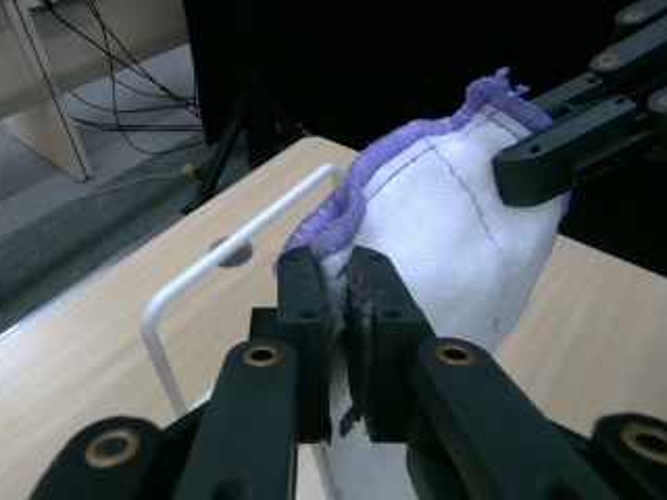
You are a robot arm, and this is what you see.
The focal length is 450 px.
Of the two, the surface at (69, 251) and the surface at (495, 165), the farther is the surface at (69, 251).
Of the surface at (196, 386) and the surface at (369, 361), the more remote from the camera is the surface at (196, 386).
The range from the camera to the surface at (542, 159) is 14 centimetres.
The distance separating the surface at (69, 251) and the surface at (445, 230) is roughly 146 centimetres.
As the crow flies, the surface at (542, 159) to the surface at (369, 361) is 9 centimetres.
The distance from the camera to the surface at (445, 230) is 13 centimetres.
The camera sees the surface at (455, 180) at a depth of 14 centimetres.
